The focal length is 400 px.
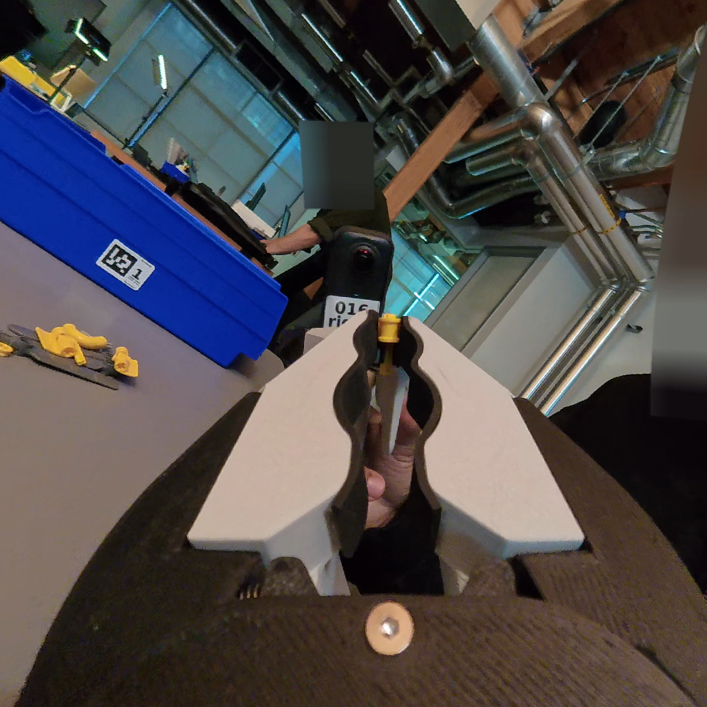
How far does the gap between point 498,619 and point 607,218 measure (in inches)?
124.85

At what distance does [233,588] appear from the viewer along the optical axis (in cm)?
6.0

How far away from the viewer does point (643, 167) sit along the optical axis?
2.200 meters

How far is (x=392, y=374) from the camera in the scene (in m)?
0.181

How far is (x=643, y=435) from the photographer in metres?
0.308

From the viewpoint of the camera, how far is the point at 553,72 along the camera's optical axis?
2.891 m

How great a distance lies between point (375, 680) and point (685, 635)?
4.2cm

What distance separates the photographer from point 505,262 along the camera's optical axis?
3.844 meters

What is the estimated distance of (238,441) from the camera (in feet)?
0.278

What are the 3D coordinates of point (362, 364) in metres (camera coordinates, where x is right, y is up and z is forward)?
(0.003, -0.003, 0.106)

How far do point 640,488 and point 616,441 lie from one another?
5.1cm

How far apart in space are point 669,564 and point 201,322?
16.94 inches

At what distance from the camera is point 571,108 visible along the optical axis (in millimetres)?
3048

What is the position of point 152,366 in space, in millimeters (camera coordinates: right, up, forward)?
(-154, -11, 332)

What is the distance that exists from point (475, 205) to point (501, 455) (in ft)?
13.834

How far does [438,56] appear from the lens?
2.658 metres

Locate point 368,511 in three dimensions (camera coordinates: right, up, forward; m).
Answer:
(0.012, -0.109, 0.275)
